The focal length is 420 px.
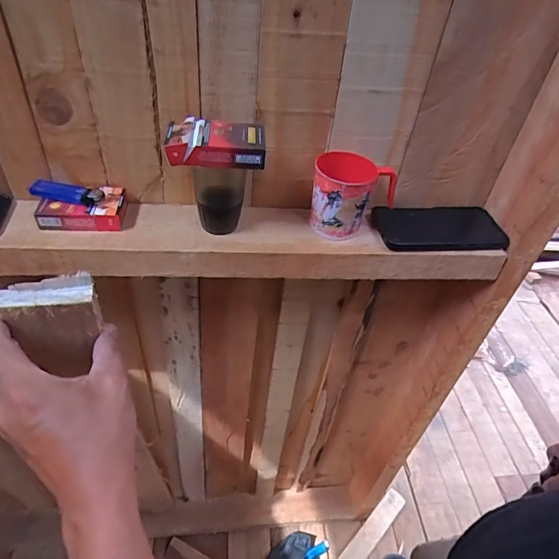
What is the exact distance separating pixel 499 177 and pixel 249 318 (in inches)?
16.26

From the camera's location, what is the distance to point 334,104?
0.464m

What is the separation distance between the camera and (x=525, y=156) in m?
0.490

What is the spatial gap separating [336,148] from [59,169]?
1.065ft

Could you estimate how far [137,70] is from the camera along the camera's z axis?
16.72 inches

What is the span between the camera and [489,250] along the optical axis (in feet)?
1.718

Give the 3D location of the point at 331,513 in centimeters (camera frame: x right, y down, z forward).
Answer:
(14.7, 66.2, 119.0)

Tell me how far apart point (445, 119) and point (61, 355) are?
46.4 cm

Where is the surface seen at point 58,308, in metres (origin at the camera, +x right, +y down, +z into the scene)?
(-0.148, 0.019, 0.283)

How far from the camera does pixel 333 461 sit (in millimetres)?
1109

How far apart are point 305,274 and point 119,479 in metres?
0.313

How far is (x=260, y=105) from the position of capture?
1.504 ft

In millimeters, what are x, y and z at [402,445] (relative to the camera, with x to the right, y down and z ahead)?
(257, 349, 885)

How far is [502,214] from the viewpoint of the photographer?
53.1 centimetres

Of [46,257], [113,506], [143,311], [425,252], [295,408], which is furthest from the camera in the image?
[295,408]

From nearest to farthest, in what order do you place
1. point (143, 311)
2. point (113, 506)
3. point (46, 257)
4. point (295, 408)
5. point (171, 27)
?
point (113, 506), point (171, 27), point (46, 257), point (143, 311), point (295, 408)

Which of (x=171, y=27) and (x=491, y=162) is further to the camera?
(x=491, y=162)

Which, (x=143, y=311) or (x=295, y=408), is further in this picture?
(x=295, y=408)

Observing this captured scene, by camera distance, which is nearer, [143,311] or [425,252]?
[425,252]

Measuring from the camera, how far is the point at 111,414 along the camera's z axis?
0.279m

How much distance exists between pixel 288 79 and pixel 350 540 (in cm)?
119.0

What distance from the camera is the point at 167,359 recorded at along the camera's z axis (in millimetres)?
738

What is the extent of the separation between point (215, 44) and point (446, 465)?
137.8cm
